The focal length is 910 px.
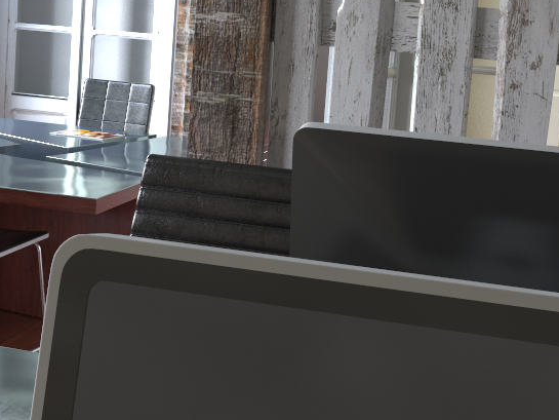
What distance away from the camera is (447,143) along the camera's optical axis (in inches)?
38.2

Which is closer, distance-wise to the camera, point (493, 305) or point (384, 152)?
point (493, 305)

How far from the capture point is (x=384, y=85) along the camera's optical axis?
7.02ft

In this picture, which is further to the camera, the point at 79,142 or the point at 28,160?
the point at 79,142

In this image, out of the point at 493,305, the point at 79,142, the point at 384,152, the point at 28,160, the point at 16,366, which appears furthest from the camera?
the point at 79,142

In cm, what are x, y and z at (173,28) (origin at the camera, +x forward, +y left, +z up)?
(557, 65, 112)

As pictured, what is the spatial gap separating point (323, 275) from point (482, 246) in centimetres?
59

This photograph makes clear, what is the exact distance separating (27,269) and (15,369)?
250cm

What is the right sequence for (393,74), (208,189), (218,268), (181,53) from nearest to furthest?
1. (218,268)
2. (208,189)
3. (393,74)
4. (181,53)

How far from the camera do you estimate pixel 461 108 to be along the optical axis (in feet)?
6.86

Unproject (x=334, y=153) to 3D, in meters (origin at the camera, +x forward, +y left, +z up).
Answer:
(1.00, -0.06, 0.06)

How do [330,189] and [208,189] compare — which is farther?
[208,189]

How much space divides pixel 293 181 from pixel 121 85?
4.26 m

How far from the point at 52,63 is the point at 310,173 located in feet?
18.1

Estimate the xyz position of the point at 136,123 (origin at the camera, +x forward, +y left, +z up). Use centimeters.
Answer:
(510, 80, 48)

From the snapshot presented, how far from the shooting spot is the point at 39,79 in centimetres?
627

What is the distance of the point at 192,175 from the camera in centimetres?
193

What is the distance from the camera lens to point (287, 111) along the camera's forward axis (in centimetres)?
220

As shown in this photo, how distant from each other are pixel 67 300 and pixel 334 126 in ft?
1.94

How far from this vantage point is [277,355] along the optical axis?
0.43 metres

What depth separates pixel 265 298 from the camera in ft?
1.43

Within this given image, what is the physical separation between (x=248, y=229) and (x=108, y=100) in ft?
11.3

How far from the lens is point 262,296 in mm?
436
